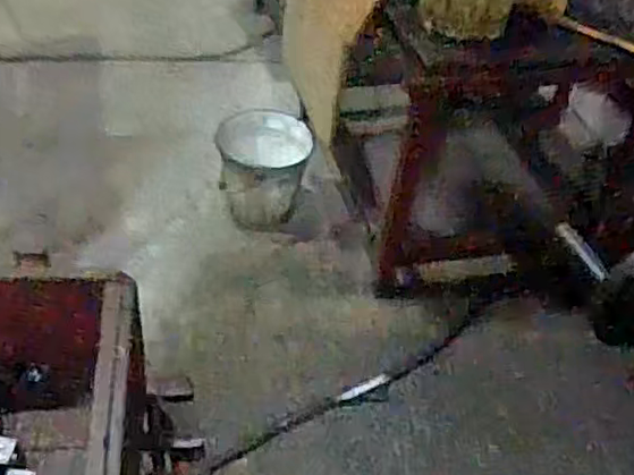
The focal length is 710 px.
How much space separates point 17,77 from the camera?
2.384 metres

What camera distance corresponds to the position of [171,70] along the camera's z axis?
2.573m

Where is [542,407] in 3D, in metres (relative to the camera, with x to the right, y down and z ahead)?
(0.466, 0.352, 1.504)

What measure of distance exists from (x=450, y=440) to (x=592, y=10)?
3.157 ft

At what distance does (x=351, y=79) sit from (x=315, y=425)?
79.1 centimetres

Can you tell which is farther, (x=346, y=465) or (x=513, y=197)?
(x=513, y=197)

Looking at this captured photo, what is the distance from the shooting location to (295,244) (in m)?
1.855

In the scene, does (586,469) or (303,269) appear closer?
(586,469)

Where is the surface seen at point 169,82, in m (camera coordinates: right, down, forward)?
(-0.540, -0.570, 2.582)

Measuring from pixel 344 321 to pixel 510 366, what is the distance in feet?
1.310

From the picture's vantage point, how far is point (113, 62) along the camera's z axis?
252.4cm

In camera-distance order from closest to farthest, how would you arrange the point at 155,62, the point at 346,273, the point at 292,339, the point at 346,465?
the point at 346,465, the point at 292,339, the point at 346,273, the point at 155,62

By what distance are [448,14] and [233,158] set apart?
2.347 feet

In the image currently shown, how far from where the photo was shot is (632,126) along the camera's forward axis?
1643 mm

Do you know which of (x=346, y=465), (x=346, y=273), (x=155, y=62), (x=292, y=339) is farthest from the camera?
(x=155, y=62)

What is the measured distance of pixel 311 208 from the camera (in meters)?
1.888

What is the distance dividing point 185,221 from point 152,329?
0.396 metres

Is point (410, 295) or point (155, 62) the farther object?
point (155, 62)

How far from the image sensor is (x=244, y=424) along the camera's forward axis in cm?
144.9

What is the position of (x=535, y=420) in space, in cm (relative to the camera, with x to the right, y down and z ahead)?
(44.9, 37.5, 149.3)

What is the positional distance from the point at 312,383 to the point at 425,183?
59.9 centimetres

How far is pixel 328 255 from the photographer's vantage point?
185.4cm

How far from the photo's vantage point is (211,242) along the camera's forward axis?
1.881 metres
